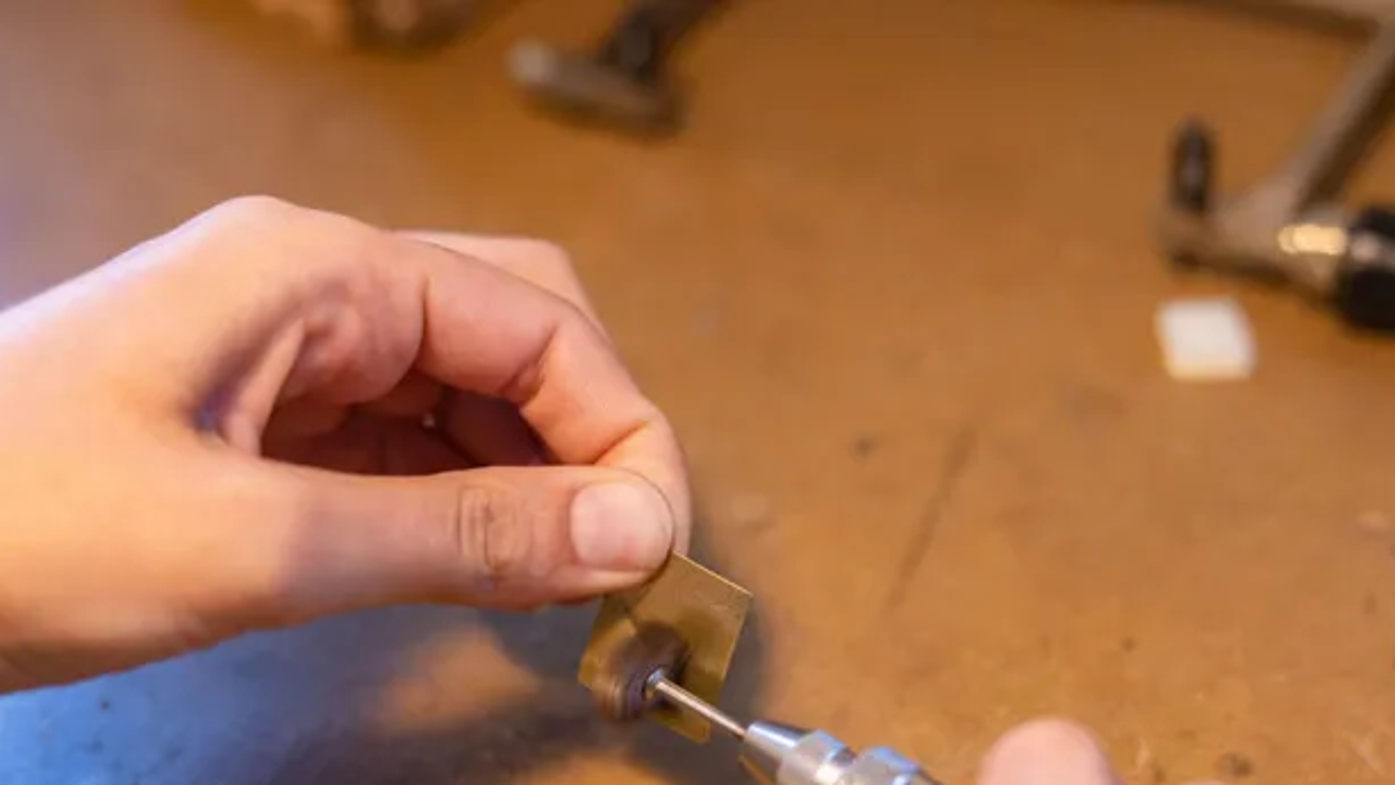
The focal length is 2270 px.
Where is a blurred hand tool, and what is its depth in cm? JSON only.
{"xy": [802, 765], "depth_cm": 37.4}
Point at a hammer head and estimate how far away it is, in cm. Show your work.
Pixel: (595, 89)
Opposite edges: (508, 60), (679, 117)
Apparent size = √((679 - 508)² + (117 - 60)²) = 180 px
Real size ≈ 4.4 cm
Distance from the camera = focal length · real size / apparent size = 2270 · 4.4 / 180 = 55.5 cm
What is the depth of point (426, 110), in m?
0.57
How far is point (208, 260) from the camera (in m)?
0.38
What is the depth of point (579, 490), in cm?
38.7
